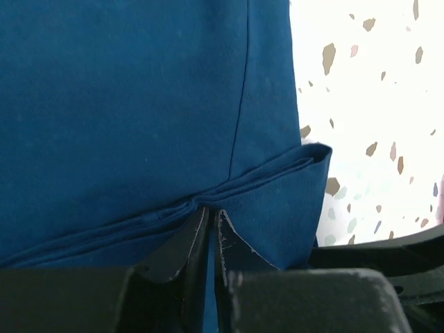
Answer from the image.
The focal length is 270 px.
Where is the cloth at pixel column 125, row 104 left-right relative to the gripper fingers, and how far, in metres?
0.040 m to the left
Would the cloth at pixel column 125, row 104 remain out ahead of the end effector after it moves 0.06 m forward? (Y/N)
N
